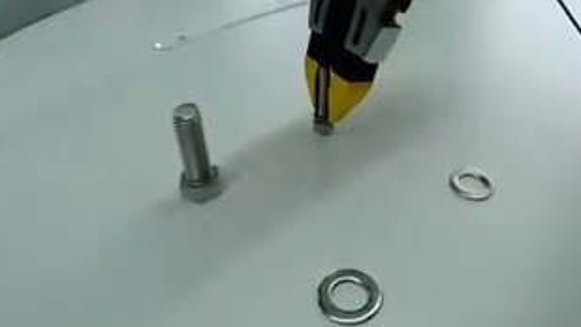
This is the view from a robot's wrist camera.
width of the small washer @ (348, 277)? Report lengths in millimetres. 36 millimetres
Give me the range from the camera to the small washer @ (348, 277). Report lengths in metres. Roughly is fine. 0.23 metres
